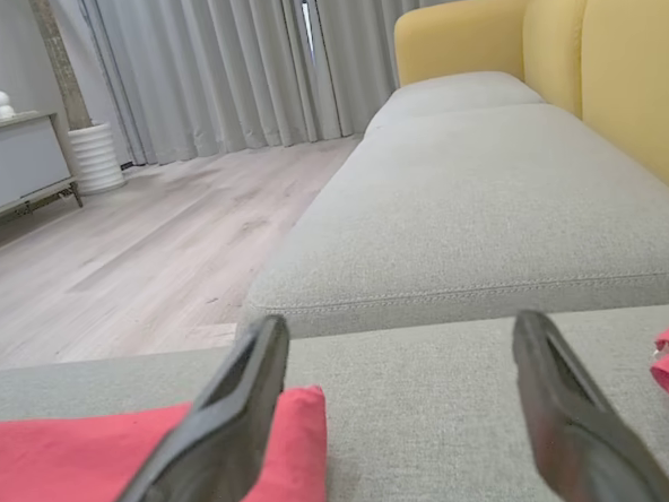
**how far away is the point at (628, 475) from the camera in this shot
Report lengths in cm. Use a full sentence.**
Seen from the camera, the point at (628, 475) lies at a depth of 7 centimetres.

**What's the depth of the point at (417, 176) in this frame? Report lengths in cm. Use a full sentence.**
In this image, the depth of the point at (417, 176) is roughly 85 centimetres.

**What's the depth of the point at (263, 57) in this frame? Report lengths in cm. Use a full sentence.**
The point at (263, 57) appears at a camera distance of 368 centimetres.

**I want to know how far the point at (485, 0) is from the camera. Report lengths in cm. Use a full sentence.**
The camera is separated from the point at (485, 0) by 257 centimetres.

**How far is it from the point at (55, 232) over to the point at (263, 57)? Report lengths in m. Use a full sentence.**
distance from the point at (55, 232) to the point at (263, 57) is roughly 1.75 metres

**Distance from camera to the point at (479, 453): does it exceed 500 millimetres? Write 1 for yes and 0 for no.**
0

